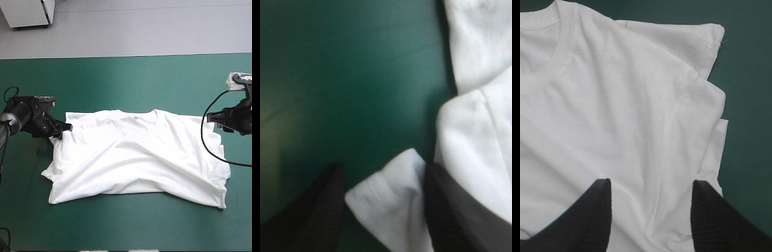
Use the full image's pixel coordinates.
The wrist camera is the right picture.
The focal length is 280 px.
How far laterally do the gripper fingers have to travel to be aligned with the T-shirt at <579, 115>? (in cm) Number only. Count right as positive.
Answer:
-8.5
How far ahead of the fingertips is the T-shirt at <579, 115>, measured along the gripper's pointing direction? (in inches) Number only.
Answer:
8.9
